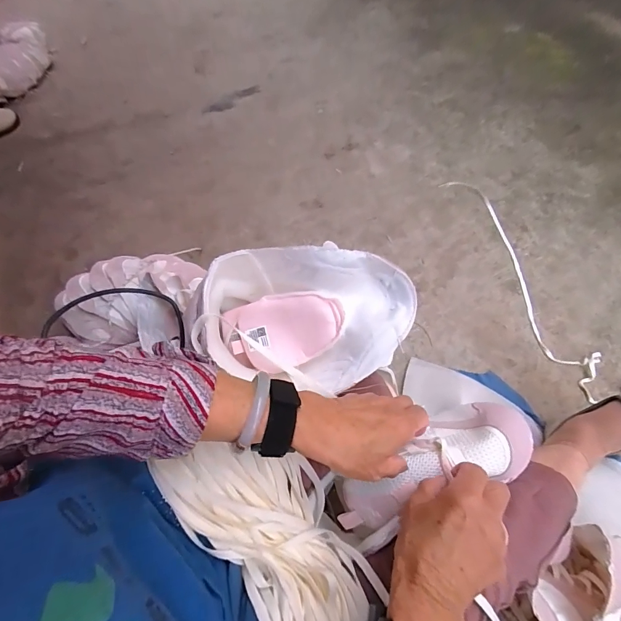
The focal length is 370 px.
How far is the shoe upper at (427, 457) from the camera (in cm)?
38.4
